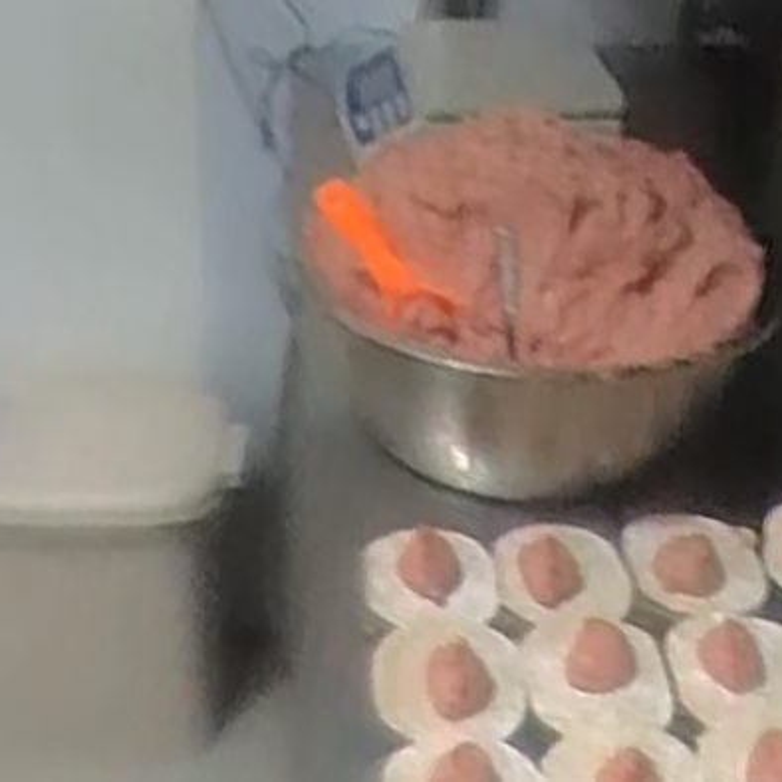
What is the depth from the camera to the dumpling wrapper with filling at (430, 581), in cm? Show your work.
Edges: (360, 575), (495, 575)
Physical span parallel to the image plane ~ 7.3 cm
Span in pixels = 495 - 360 = 135 px
Focal length ~ 1450 px
Distance = focal length * physical span / span in pixels = 1450 * 7.3 / 135 = 78.4 cm
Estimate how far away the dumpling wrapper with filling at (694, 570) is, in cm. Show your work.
Edges: (626, 563), (761, 563)
Physical span parallel to the image plane ~ 7.5 cm
Span in pixels = 761 - 626 = 135 px
Distance = focal length * physical span / span in pixels = 1450 * 7.5 / 135 = 80.6 cm
